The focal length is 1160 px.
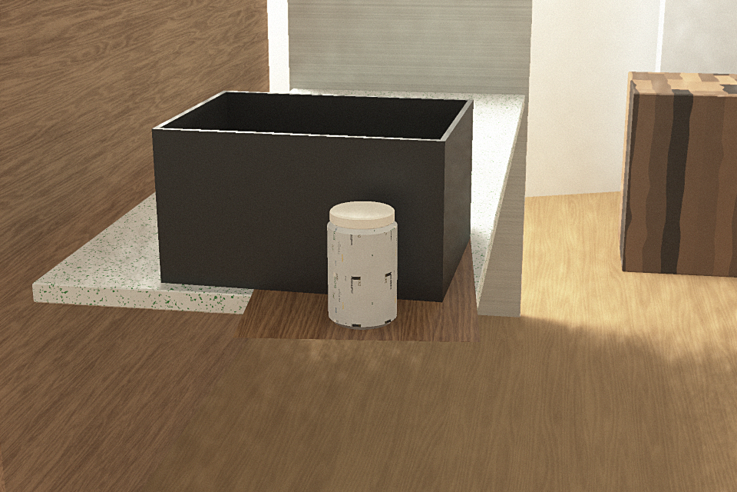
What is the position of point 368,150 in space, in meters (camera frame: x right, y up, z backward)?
(0.001, 0.125, -1.515)

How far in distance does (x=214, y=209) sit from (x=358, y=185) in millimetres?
206

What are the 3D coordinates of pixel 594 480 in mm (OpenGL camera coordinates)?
(458, -475, -2352)

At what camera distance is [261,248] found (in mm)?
1588

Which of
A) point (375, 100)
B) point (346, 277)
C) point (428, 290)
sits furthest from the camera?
point (375, 100)

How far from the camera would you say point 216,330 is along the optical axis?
9.121ft

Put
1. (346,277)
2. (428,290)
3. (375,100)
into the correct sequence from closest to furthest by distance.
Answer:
(346,277), (428,290), (375,100)

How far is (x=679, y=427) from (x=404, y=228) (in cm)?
129.7

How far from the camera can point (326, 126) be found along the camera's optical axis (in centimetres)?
182.3

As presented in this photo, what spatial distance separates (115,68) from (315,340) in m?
1.18

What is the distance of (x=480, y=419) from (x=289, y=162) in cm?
124.1

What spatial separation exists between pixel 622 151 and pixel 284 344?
6.432ft

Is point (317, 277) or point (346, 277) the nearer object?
point (346, 277)

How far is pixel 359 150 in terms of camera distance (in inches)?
59.75

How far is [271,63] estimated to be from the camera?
160.81 inches

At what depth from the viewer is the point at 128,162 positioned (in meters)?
2.17

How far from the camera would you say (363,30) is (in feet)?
10.05

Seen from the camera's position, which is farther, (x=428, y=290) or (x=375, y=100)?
(x=375, y=100)

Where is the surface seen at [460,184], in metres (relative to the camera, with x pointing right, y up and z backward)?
(0.132, 0.088, -1.670)

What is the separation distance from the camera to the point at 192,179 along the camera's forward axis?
1.58 meters

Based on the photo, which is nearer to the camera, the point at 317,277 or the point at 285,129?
the point at 317,277

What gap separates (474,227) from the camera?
1.89m

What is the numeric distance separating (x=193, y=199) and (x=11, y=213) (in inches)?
12.46
